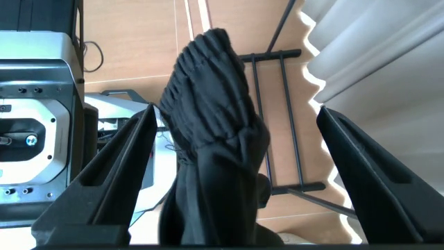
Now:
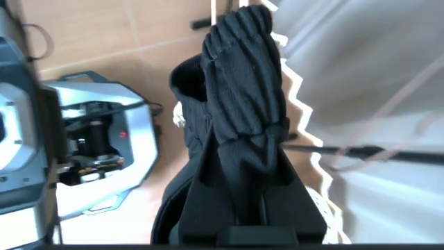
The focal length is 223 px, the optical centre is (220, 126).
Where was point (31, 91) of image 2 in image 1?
[73, 110]
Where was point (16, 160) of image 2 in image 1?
[45, 174]
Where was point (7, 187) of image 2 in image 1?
[31, 199]
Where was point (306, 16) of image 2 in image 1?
[349, 65]
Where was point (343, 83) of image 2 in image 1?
[383, 140]
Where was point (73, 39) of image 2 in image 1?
[122, 58]
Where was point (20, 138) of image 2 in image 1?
[53, 153]
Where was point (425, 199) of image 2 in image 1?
out of view
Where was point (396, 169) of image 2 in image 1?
out of view
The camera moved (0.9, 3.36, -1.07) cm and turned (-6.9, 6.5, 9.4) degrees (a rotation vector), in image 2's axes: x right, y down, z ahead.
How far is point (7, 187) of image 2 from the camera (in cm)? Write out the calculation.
Match in image 1: (31, 199)
Lens distortion: too large to triangulate
Depth ≈ 35.6 cm
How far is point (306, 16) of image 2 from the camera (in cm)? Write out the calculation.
Match in image 1: (349, 65)
Lens distortion: small
Corrected for the turn = (349, 65) rotated by (6.9, -6.5, -9.4) degrees = (309, 21)
Parallax in y = 21 - 16 = 5 px, too small to triangulate
Depth ≈ 106.8 cm
